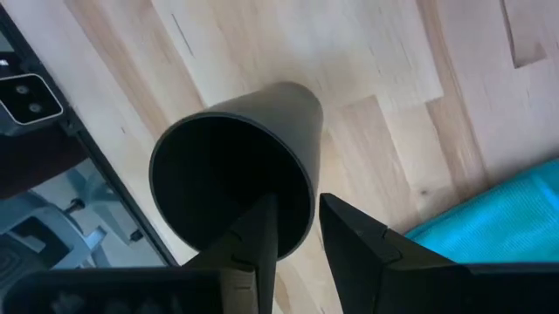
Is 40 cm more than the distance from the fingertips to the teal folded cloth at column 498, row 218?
Yes

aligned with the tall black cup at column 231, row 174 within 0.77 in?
No

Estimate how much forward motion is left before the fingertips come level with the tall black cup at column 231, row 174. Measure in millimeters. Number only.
66

